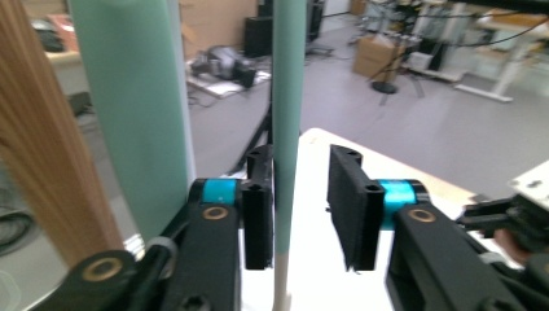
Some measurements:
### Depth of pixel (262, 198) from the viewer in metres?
approximately 0.08 m

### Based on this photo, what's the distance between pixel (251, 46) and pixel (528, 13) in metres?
approximately 2.62 m

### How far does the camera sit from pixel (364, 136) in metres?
approximately 2.03 m

